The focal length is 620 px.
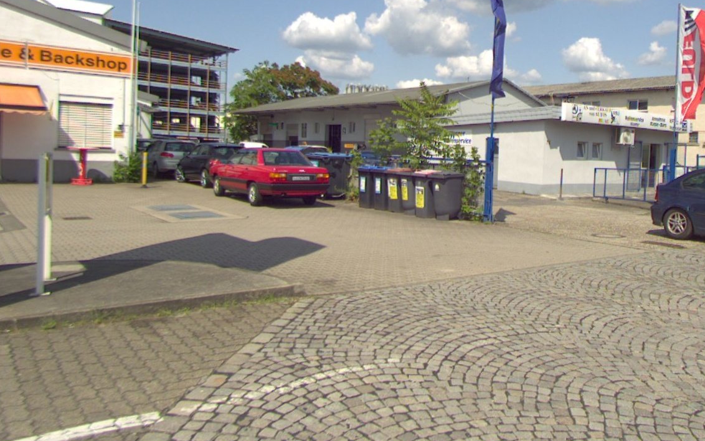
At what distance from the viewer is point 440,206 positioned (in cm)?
1371

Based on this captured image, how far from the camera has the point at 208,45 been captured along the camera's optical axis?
79.5 metres

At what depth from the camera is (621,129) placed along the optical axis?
23.4 m

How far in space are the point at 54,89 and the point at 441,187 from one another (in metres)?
13.2

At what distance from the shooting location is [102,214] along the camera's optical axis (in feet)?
45.8

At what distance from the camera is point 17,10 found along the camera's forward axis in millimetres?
19376

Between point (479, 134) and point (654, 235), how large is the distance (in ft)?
44.6

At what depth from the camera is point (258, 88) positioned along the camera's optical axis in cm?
7764

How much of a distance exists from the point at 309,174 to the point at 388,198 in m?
2.03

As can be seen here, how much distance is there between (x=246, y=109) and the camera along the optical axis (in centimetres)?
6803

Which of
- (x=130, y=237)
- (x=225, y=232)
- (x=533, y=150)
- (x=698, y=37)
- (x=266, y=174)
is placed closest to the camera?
(x=130, y=237)

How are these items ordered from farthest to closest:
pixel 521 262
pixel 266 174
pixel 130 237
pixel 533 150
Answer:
pixel 533 150, pixel 266 174, pixel 130 237, pixel 521 262

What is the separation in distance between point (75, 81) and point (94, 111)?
41.8 inches

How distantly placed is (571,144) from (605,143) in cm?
219

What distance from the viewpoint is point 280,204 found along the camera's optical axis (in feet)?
53.2

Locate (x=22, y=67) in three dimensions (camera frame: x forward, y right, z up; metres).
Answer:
(19.60, -9.71, 4.42)

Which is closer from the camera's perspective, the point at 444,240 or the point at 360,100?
the point at 444,240

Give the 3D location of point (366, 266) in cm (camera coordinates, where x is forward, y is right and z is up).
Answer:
(788, 20, -56)

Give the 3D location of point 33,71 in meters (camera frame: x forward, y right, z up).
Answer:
(19.78, -9.49, 4.37)

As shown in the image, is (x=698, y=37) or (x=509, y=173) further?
(x=509, y=173)

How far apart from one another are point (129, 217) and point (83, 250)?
454cm

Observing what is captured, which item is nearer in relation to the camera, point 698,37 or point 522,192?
point 698,37

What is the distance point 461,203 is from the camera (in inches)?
549
